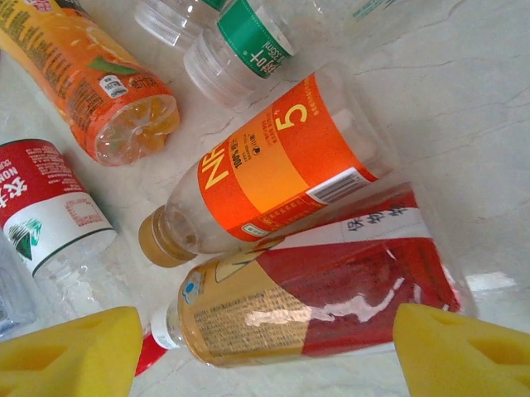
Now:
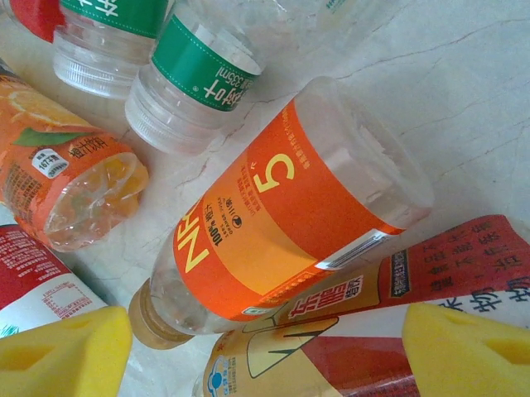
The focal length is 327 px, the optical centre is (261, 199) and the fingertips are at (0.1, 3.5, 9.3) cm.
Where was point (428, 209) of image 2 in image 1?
[392, 169]
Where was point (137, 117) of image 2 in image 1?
[193, 66]
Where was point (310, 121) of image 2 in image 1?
[324, 85]
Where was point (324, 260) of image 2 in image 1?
[314, 188]
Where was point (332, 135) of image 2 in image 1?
[338, 98]
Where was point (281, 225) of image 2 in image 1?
[289, 154]
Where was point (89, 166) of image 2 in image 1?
[143, 97]
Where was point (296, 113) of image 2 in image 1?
[315, 79]
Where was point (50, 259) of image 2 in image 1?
[73, 178]
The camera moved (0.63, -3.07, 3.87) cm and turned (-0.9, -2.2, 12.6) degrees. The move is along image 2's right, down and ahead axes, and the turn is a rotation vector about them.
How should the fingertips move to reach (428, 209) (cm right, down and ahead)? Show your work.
Same point in image 1: (392, 169)
Lens distortion: small
Corrected for the turn = (392, 169) rotated by (0.9, 2.2, -12.6) degrees = (397, 134)
Shift in y = 134 - 209 = -75 px
Pixels from centre = 134 - 199 = -65 px
Depth = (focal length * move down - pixels from centre * move ahead) / shift = (327 * (-3.07) - (-65) * 3.87) / (-75) = (-1003.89 - (-251.55)) / (-75) = -752.34 / (-75) = 10.0 cm
Right of the camera = (x - centre x) * depth / focal length = (428 - 261) * 10.0 / 327 = 5.1 cm
Down from the camera = (y - centre y) * depth / focal length = (209 - 199) * 10.0 / 327 = 0.3 cm
Offset = (right, down, depth) - fingertips = (5.1, 0.3, 10.0) - (0.1, 3.5, 9.3) = (5.0, -3.2, 0.7) cm
Between the fingers? no
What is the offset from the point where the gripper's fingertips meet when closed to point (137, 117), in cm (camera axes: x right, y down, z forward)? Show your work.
Same point in image 1: (193, 66)
Lens distortion: small
Corrected for the turn = (193, 66) rotated by (0.9, 2.2, -12.6) degrees = (178, 78)
Shift in x = 178 - 137 = 41 px
Pixels from centre = 178 - 261 = -83 px
Depth = (focal length * move right - pixels from centre * move ahead) / shift = (327 * 0.63 - (-83) * 3.87) / 41 = (206.01 - (-321.21)) / 41 = 527.22 / 41 = 12.9 cm
Right of the camera = (x - centre x) * depth / focal length = (137 - 261) * 12.9 / 327 = -4.9 cm
Down from the camera = (y - centre y) * depth / focal length = (117 - 199) * 12.9 / 327 = -3.2 cm
Offset = (right, down, depth) - fingertips = (-4.9, -3.2, 12.9) - (0.1, 3.5, 9.3) = (-5.0, -6.7, 3.6) cm
Between the fingers? no
